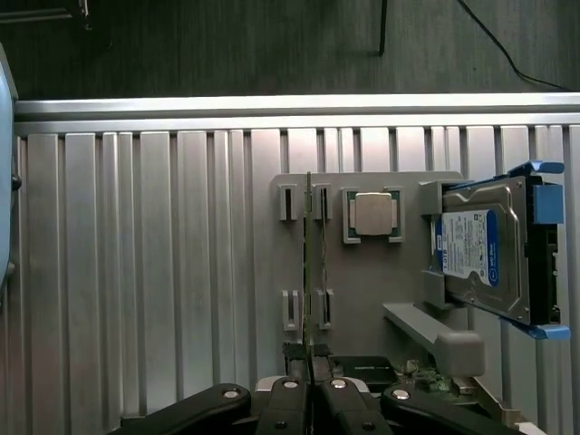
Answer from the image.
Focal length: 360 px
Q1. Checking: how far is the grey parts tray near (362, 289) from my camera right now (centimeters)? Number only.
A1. 38.1

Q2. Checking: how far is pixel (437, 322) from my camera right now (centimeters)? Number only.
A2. 31.8

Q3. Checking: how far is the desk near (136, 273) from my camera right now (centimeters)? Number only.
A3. 38.0

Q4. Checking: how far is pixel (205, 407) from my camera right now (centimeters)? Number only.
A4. 9.1

